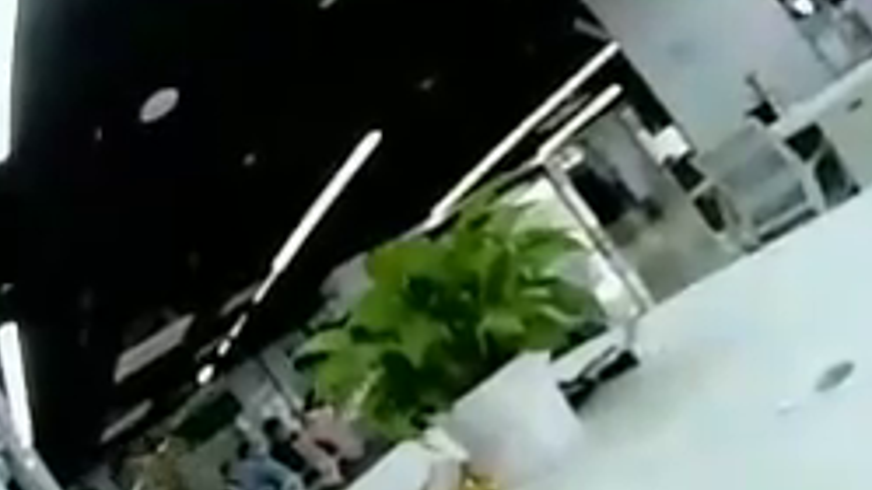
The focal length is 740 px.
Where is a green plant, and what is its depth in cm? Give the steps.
Location: (471, 295)
Opposite edges: (320, 384), (573, 240)
Size in pixels = sqrt((573 - 320)^2 + (384 - 240)^2) = 291 px
Actual size: about 36.2 cm
Distance from the camera = focal length * actual size / size in pixels = 740 * 36.2 / 291 = 92.1 cm
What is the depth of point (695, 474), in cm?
56.5
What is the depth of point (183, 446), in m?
5.127
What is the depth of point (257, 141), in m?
4.262
